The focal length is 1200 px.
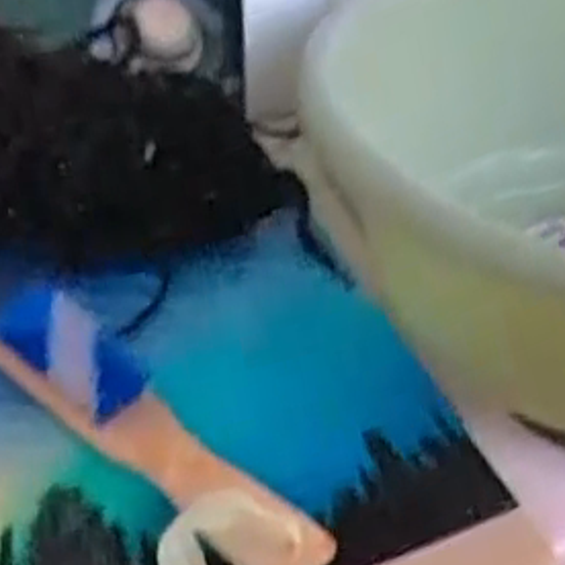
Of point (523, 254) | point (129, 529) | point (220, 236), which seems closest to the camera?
point (523, 254)

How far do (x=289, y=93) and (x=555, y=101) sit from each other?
18.2cm

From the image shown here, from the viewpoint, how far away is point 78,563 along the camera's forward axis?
535 millimetres

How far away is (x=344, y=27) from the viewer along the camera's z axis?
693 millimetres

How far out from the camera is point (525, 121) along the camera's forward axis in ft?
2.579

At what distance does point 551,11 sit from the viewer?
2.560ft

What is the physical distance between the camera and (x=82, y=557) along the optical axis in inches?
21.14

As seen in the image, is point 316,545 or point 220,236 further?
point 220,236

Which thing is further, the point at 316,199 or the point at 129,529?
the point at 316,199

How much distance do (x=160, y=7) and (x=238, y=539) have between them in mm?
382

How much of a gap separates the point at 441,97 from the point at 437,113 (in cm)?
1.0

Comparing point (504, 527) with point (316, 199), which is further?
point (316, 199)

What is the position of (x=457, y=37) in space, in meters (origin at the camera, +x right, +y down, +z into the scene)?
(0.108, -0.151, 0.746)

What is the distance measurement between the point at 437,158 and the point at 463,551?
0.295 m

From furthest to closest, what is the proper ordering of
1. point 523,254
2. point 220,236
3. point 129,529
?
point 220,236
point 129,529
point 523,254

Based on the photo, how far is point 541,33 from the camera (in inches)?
30.66

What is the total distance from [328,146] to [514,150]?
0.444 feet

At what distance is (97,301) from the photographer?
0.644 meters

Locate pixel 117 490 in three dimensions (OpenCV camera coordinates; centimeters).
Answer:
(-7.8, 9.8, 56.2)

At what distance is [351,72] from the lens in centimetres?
71.2

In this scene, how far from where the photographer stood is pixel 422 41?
2.385ft

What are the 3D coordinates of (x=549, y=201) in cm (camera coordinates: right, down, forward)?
(17.8, -5.4, 79.4)

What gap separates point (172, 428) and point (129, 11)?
0.295 m
